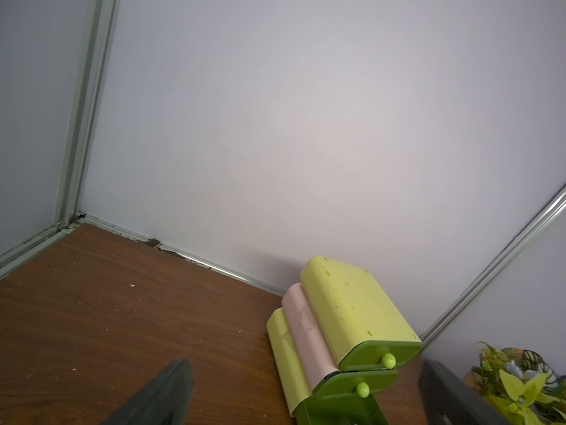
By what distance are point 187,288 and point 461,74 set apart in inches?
30.84

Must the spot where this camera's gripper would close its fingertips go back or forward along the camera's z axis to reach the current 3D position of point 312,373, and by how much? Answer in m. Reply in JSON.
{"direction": "forward", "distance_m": 0.291}

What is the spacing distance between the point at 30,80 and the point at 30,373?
39.1 centimetres

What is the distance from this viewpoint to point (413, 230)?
0.696m

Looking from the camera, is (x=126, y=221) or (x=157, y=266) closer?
(x=157, y=266)

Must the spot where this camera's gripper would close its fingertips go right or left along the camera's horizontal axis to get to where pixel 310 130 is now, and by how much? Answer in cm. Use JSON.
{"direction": "right", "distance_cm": 6.0}

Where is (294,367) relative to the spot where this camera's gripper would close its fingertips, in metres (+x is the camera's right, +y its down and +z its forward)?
(0.015, 0.211, 0.332)

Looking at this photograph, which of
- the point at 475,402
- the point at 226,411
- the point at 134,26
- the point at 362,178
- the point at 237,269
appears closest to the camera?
the point at 475,402

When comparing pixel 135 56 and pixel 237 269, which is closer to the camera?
pixel 135 56

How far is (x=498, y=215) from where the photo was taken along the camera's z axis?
685mm

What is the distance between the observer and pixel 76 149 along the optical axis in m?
0.544

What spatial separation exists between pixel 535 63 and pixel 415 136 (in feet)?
0.982

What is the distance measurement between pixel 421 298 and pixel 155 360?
2.625 ft

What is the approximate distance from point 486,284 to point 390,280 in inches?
13.49

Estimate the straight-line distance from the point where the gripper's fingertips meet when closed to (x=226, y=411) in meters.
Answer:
0.391

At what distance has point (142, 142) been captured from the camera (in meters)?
0.581

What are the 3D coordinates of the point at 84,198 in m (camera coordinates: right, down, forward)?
(-0.479, -0.029, 0.618)

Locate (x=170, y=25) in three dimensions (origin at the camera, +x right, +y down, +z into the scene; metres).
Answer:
(-0.216, -0.338, 0.505)

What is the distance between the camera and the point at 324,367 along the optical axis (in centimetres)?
36.9

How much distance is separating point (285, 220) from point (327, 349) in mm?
349

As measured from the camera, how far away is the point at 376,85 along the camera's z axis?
1.795ft

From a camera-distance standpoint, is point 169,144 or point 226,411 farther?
point 169,144

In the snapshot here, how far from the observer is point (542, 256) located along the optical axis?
0.656 m

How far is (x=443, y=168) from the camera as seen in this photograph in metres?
0.626

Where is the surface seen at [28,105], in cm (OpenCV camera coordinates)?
(-39.5, -15.5, 41.6)

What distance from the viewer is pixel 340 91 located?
0.550 metres

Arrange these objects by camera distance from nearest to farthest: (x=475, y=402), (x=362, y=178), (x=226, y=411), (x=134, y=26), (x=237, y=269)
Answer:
(x=475, y=402)
(x=226, y=411)
(x=134, y=26)
(x=362, y=178)
(x=237, y=269)
